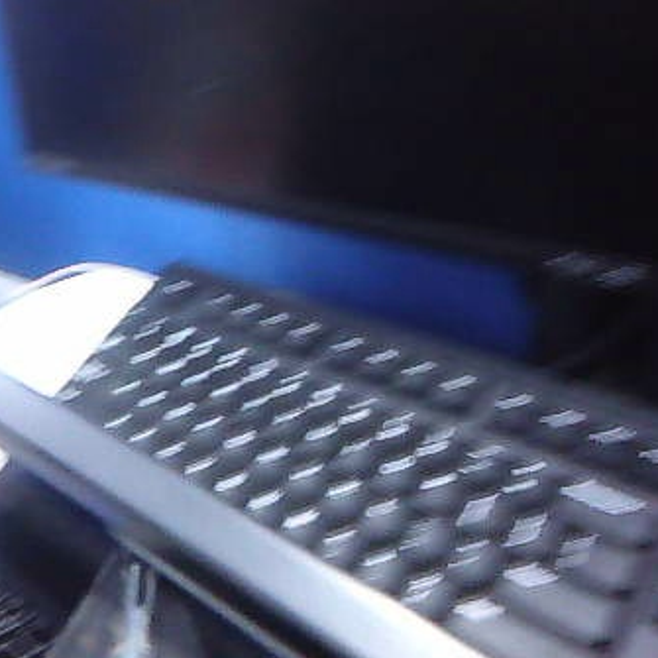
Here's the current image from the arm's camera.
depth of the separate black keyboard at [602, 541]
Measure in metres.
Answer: 0.324
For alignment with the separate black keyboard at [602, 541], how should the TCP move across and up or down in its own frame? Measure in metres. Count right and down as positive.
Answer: 0.142, 0.188
